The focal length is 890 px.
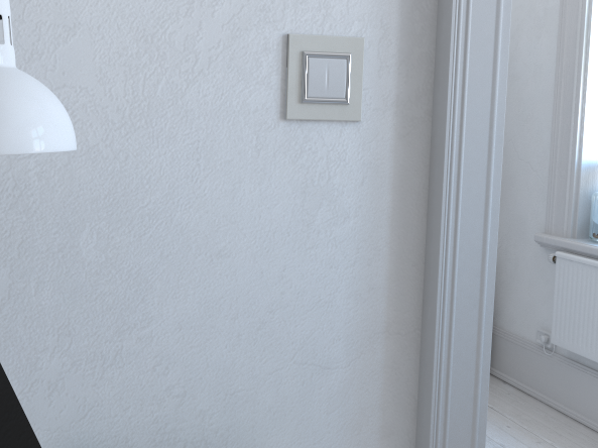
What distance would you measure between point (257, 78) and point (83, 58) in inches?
10.3

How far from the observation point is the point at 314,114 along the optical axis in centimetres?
138

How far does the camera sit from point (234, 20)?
1.33m

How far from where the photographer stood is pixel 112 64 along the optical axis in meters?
1.28

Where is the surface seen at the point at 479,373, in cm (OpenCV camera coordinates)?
(29, 24, 147)

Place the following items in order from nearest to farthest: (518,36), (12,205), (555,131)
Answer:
(12,205) < (555,131) < (518,36)

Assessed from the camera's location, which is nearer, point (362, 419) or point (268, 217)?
point (268, 217)

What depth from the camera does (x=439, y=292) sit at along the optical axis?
1.43 m

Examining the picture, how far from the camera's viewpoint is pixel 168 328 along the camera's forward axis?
1352mm

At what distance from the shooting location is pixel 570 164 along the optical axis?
3.91 m

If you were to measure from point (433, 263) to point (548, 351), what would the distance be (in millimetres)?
2805

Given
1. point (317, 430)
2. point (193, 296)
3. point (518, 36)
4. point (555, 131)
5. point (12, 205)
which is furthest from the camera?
point (518, 36)

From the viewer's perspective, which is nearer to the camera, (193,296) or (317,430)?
(193,296)

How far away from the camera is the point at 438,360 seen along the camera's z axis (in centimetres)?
144

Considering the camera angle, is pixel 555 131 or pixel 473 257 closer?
pixel 473 257

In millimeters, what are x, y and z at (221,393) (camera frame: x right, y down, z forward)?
(-121, 263, 1390)

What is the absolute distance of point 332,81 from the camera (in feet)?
4.50

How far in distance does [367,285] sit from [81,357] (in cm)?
46

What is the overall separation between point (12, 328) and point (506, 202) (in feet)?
11.3

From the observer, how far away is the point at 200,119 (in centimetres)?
133

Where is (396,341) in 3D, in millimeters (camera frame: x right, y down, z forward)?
(158, 191, 1472)

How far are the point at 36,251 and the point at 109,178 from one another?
151 mm

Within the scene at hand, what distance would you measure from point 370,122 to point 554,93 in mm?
2803
